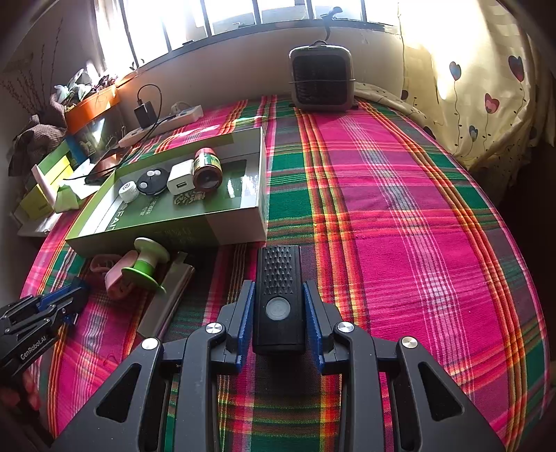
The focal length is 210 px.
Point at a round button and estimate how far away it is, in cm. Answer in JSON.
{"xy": [278, 309], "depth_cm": 10.1}
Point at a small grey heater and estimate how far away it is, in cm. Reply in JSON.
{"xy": [321, 78], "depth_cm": 29.4}
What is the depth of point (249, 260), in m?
0.154
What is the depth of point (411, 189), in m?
0.179
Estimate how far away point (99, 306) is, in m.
0.140
